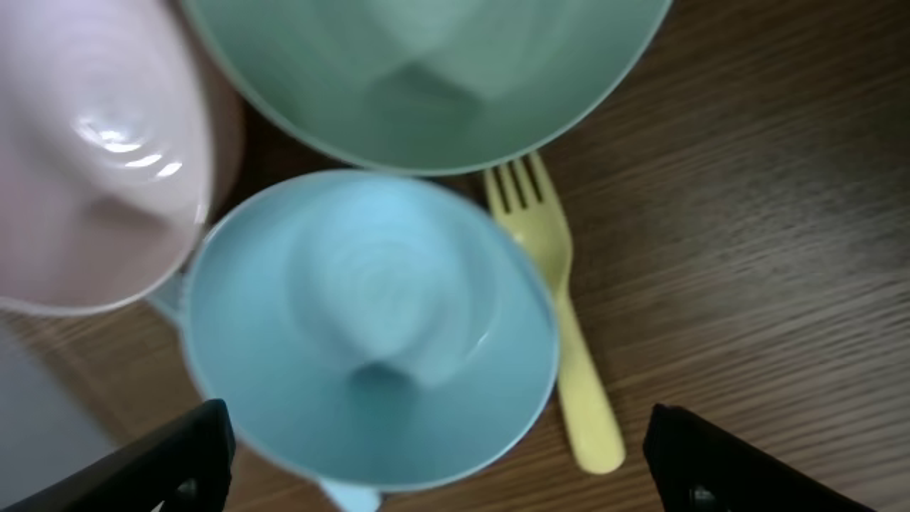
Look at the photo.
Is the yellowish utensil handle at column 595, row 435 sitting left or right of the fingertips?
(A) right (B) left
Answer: A
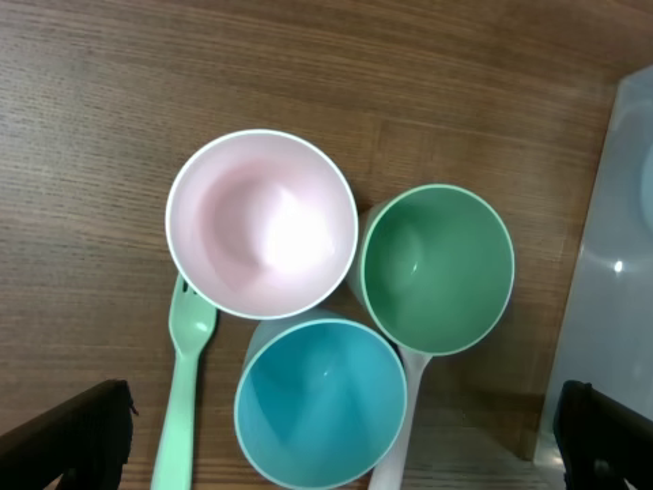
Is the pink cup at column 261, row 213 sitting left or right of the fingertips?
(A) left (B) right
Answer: A
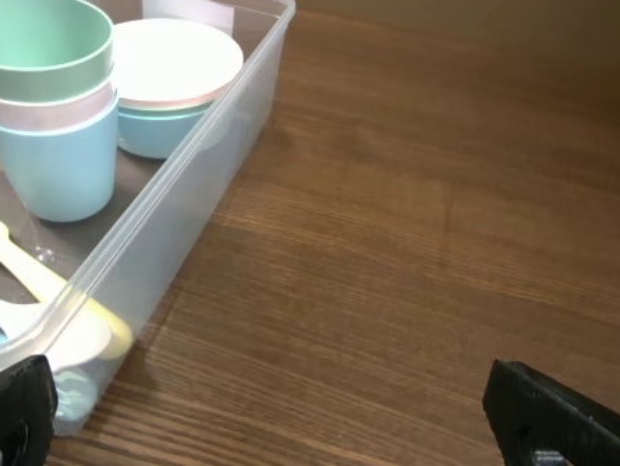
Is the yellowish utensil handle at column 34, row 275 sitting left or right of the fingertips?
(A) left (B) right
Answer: A
